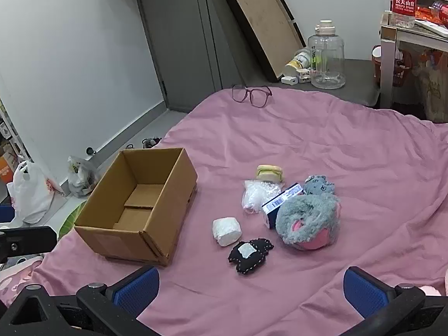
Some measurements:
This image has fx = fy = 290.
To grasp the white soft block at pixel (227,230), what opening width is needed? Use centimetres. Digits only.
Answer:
4.8
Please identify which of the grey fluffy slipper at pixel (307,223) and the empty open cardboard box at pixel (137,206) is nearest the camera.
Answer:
grey fluffy slipper
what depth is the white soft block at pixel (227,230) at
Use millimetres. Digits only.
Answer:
458
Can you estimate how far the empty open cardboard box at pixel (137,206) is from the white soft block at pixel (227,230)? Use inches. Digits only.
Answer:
8.9
